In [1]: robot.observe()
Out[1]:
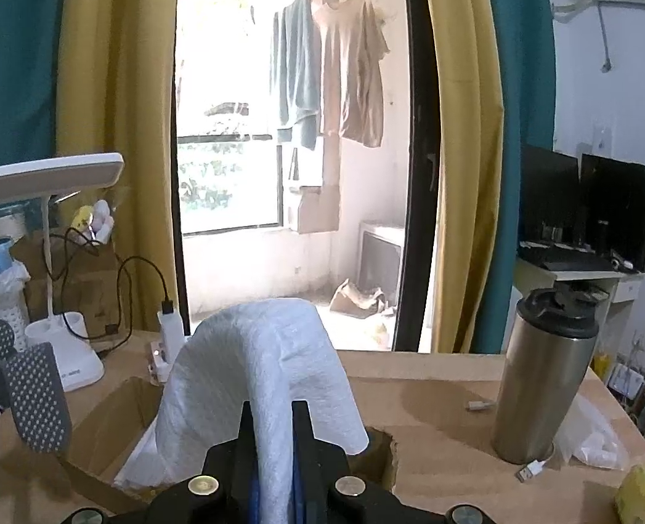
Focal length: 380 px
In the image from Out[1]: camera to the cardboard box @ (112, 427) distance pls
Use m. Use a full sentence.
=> The distance between the lens and the cardboard box @ (112, 427) is 0.30 meters.
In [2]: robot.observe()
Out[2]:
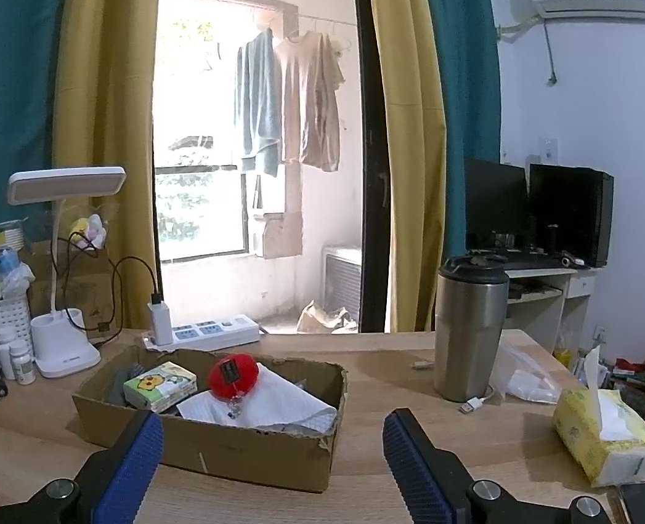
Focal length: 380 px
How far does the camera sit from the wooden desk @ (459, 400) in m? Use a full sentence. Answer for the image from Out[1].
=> The distance between the lens and the wooden desk @ (459, 400) is 0.43 meters.
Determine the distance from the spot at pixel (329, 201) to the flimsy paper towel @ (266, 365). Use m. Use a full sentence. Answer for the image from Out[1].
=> A straight line from the spot at pixel (329, 201) to the flimsy paper towel @ (266, 365) would be 2.51 meters long.
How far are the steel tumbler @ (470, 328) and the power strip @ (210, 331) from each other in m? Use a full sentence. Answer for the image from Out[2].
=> The Euclidean distance from the steel tumbler @ (470, 328) to the power strip @ (210, 331) measures 0.39 meters.
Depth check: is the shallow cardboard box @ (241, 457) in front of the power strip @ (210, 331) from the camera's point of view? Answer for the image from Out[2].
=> yes
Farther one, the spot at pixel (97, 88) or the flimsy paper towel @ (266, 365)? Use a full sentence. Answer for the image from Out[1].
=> Seen from the camera, of the spot at pixel (97, 88) and the flimsy paper towel @ (266, 365) the further one is the spot at pixel (97, 88).
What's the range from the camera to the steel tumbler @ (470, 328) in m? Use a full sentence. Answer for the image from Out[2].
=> Seen from the camera, the steel tumbler @ (470, 328) lies at a depth of 0.40 meters.
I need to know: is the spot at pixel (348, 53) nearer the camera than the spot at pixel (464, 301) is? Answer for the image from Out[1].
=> no
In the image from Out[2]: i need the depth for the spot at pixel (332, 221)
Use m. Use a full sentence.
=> The camera is separated from the spot at pixel (332, 221) by 2.85 meters.
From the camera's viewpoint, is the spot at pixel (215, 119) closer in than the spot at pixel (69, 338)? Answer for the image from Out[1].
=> no
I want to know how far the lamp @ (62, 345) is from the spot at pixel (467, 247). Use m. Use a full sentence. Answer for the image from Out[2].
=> Measured point to point, the lamp @ (62, 345) and the spot at pixel (467, 247) are 1.50 meters apart.
